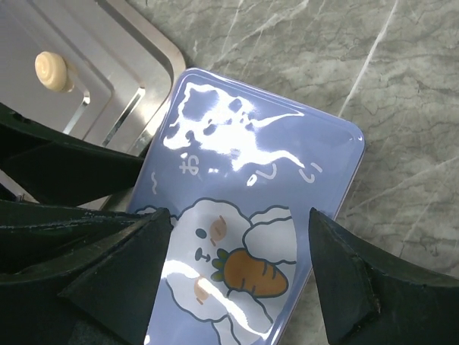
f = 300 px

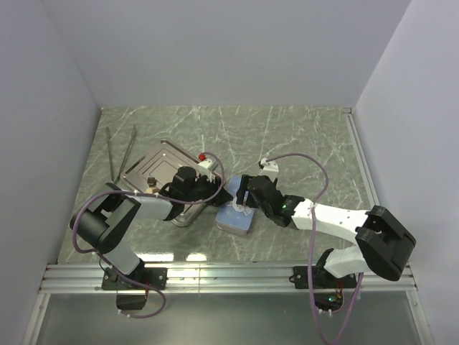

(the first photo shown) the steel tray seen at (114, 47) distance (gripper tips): 22 cm
